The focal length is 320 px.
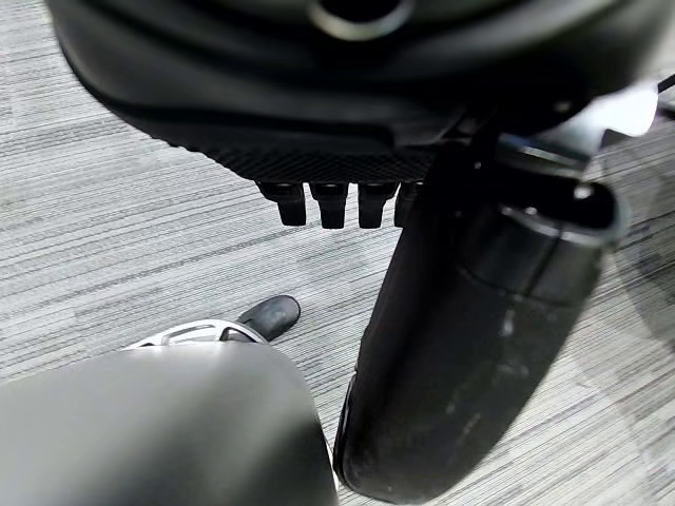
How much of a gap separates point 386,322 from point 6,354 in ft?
2.329

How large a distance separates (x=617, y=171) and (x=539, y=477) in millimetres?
756

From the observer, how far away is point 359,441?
2.81 inches

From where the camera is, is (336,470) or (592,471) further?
(592,471)

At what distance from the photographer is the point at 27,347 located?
19.56 inches

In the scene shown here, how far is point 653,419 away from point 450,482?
1.020 meters

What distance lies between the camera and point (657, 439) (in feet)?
2.447

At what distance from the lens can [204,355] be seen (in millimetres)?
116

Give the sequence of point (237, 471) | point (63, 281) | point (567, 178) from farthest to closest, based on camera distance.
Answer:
point (63, 281) → point (237, 471) → point (567, 178)

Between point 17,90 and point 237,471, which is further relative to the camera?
point 17,90

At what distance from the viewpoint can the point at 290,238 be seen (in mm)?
600

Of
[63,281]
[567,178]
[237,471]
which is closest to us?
[567,178]

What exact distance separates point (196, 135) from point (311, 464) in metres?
0.088

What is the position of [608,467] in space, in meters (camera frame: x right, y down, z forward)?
(0.561, 0.442, 0.706)

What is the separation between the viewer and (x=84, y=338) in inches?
20.24

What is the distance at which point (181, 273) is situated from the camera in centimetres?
55.2

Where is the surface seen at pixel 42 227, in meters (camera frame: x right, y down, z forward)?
(-0.512, -0.067, 0.519)

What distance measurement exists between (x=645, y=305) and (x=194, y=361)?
40.29 inches

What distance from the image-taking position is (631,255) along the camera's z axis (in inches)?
31.18

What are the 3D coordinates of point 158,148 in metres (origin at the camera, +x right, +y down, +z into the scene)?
(-0.351, -0.214, 0.571)

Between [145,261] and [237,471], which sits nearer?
[237,471]

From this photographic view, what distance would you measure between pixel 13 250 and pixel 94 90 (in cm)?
68.0

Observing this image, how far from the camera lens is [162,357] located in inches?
4.85
